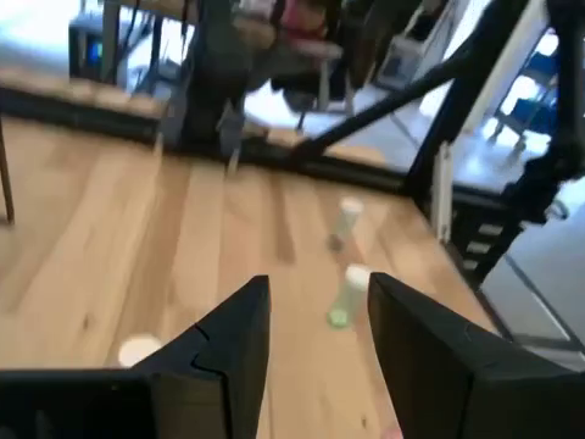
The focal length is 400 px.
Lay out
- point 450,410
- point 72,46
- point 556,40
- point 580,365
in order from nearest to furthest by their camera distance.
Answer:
point 450,410
point 556,40
point 580,365
point 72,46

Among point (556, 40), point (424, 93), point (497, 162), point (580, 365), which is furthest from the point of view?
point (497, 162)

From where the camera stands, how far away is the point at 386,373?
0.092m

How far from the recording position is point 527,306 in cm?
208.8

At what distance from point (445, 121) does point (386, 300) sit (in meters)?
0.577

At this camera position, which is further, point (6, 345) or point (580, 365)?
point (580, 365)

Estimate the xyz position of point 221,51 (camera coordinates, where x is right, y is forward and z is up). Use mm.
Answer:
(-93, 509, 217)

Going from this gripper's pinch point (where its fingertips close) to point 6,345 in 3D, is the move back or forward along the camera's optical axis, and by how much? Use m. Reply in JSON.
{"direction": "forward", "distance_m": 0.165}

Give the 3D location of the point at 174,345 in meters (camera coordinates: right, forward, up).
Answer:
(-0.020, 0.066, -0.021)

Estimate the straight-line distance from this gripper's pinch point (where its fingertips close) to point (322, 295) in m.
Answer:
0.316

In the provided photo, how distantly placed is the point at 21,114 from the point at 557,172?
2.738ft

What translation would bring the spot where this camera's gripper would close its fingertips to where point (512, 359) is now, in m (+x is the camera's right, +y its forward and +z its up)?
(0.027, -0.048, -0.002)

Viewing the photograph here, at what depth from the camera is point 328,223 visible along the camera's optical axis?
0.540 metres

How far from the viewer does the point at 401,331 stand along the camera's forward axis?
0.271ft

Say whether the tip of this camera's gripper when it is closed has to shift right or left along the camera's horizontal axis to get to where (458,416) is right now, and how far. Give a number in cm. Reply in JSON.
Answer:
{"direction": "right", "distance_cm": 1.9}

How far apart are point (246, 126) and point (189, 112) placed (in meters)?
0.109

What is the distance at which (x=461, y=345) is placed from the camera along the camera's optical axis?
0.066 m

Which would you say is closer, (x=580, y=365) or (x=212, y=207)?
(x=212, y=207)

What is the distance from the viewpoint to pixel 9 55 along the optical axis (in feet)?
8.623

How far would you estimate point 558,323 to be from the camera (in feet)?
6.702

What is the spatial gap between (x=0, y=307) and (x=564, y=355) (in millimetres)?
2214

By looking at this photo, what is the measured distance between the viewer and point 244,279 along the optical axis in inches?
15.91

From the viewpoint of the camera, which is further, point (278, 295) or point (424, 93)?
point (424, 93)

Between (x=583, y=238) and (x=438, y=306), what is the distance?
3759 millimetres

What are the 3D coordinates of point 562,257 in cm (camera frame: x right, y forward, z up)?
(183.3, 270.6, -26.1)

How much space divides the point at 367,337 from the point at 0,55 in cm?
325.5

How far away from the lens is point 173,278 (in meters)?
0.375
